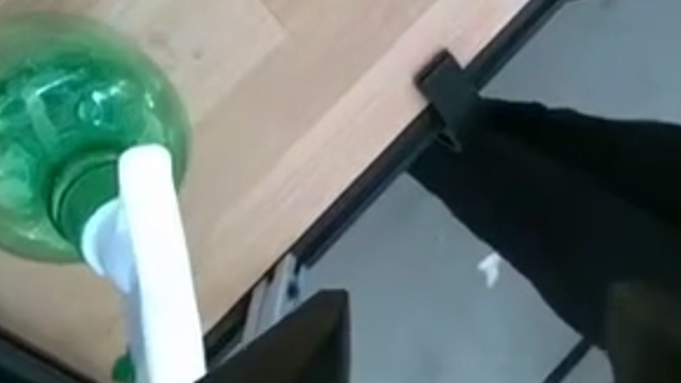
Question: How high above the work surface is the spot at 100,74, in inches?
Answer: about 2.0 inches

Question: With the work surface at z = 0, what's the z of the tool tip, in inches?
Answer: about 9.6 inches

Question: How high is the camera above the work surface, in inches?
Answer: about 12.3 inches

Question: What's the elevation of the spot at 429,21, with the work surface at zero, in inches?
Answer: about 0.0 inches

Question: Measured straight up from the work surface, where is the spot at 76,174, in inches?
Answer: about 3.1 inches

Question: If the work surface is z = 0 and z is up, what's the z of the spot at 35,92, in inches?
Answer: about 2.0 inches

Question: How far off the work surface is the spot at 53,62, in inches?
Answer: about 1.6 inches

